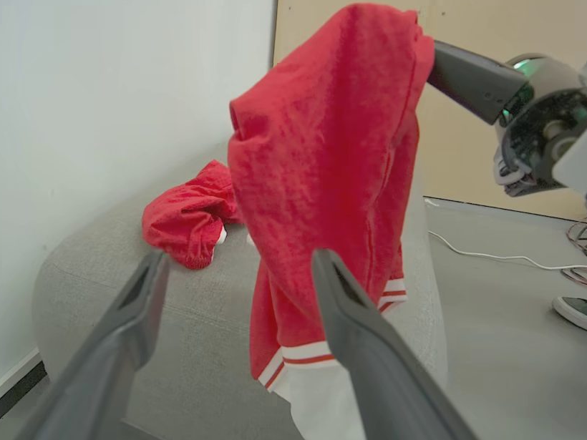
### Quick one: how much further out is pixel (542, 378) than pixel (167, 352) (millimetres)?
425 mm.

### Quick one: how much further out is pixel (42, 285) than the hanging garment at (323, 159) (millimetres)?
248 mm.

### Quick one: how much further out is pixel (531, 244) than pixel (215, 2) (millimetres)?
363 mm.

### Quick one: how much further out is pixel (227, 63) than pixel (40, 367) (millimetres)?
575 mm.

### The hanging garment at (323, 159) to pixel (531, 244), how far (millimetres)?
1449 mm.

